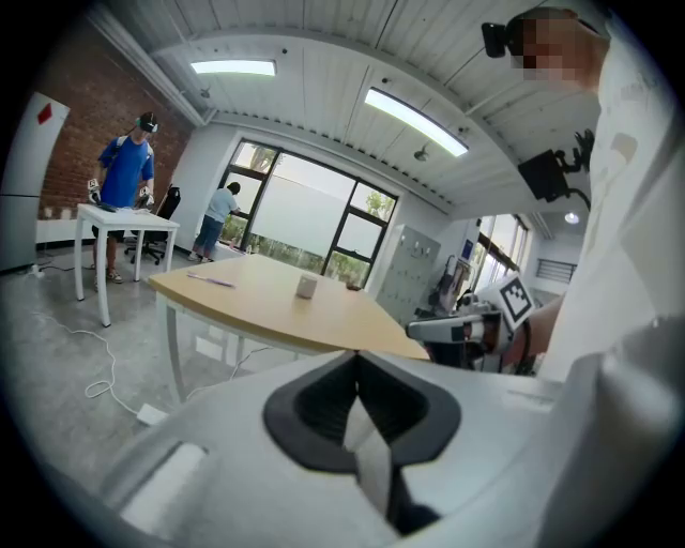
From the lens, the surface at column 374, row 254 is about 3.3 meters away.
The surface at column 393, row 304 appears at a camera distance of 2.7 meters.
From where the picture was taken, the surface at column 218, row 246 is about 2.4 meters away.
In this image, the depth of the surface at column 401, row 287 is roughly 2.7 meters.
The estimated depth of the surface at column 405, row 239 from the camera is 2.6 meters.
